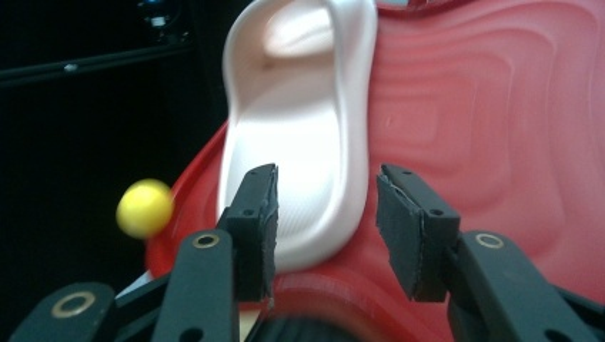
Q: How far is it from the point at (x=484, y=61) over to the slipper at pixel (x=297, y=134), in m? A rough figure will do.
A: Just about 0.14m.
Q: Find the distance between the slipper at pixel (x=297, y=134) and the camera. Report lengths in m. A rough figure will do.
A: 0.23m, roughly.
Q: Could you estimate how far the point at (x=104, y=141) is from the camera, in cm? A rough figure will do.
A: Roughly 103cm from the viewpoint.
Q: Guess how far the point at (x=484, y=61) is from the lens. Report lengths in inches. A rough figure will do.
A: Approximately 8in.
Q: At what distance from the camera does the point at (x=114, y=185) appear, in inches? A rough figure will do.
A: Depth: 42in.
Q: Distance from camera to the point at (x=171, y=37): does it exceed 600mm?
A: yes
